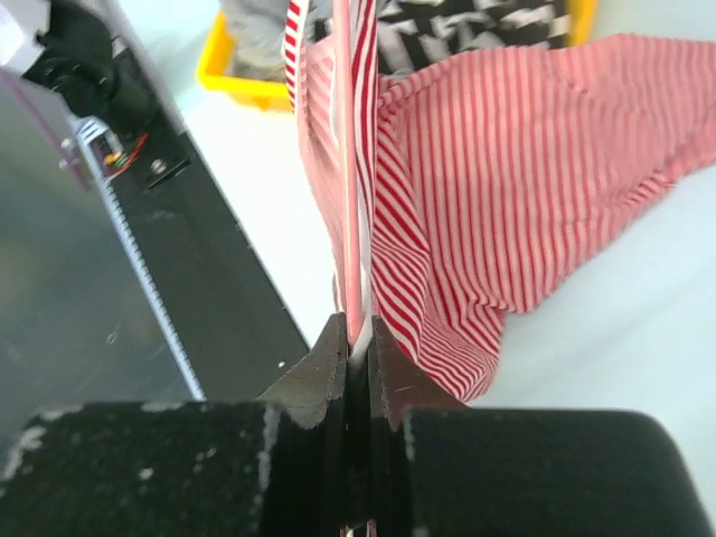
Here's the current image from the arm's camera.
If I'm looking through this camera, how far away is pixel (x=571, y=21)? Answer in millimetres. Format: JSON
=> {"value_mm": 400}
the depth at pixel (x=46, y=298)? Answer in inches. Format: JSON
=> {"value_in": 20.3}
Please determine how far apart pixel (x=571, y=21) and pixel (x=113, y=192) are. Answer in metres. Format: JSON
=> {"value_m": 0.528}
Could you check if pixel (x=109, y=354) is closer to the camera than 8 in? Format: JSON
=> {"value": false}
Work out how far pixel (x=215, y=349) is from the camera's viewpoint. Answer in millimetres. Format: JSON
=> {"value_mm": 452}
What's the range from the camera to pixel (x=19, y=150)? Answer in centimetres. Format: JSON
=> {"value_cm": 57.8}
